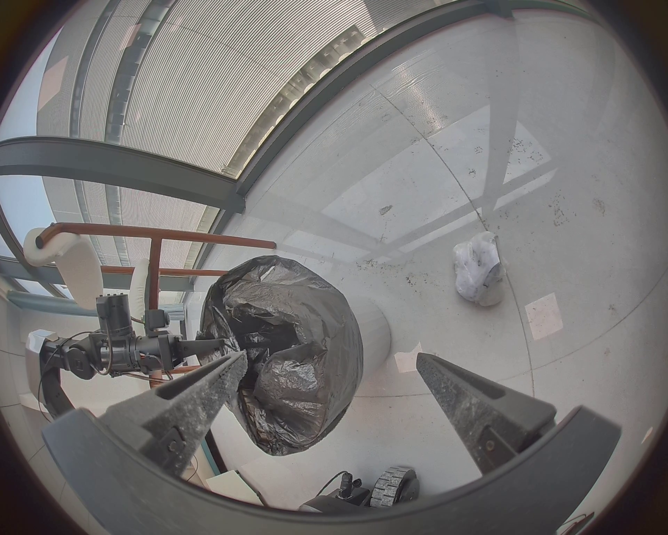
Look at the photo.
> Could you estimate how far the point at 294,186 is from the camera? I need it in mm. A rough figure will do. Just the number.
604
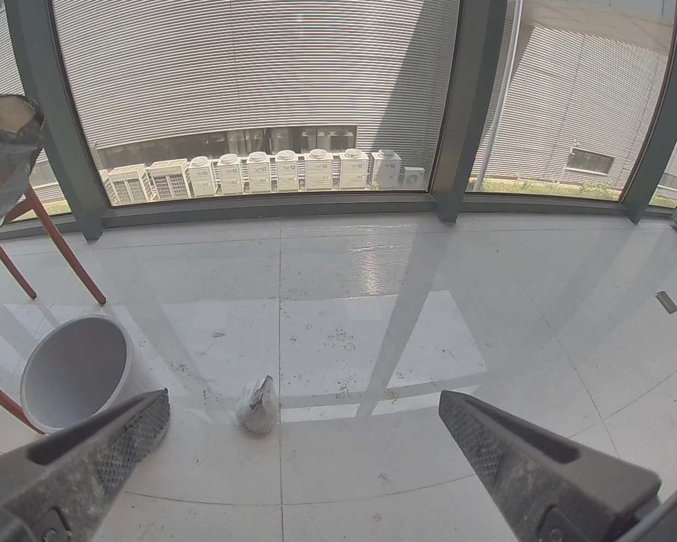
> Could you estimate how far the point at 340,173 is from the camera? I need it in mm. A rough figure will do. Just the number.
1100
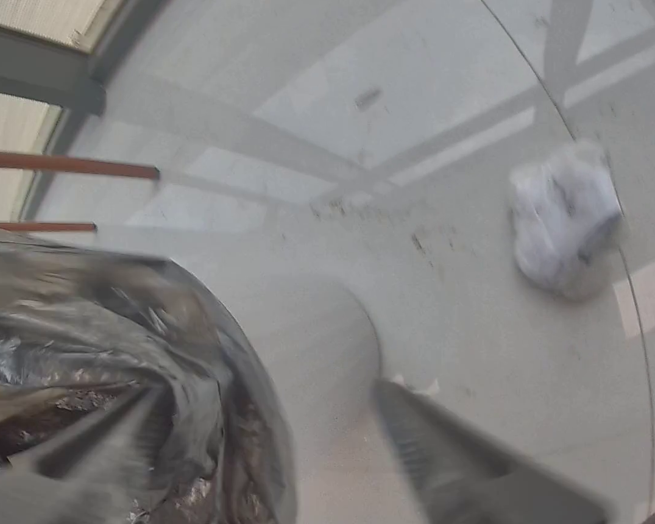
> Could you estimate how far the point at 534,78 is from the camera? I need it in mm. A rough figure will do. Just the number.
241
